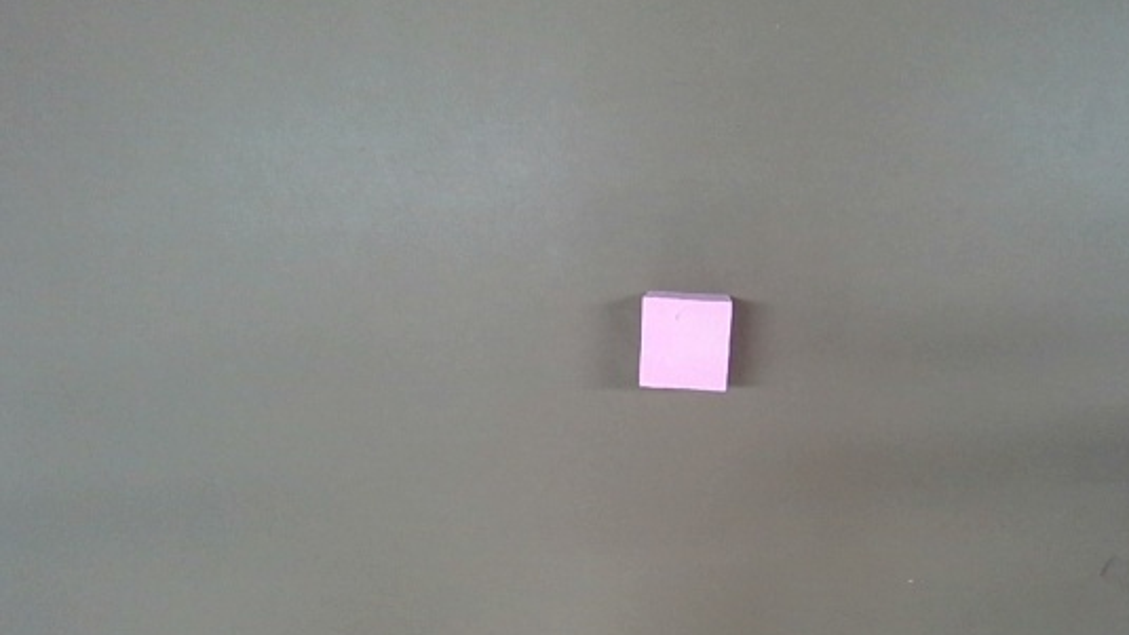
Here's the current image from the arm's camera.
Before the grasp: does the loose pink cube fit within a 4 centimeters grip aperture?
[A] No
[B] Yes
[A]
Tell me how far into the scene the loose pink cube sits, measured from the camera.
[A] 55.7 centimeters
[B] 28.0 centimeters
[A]
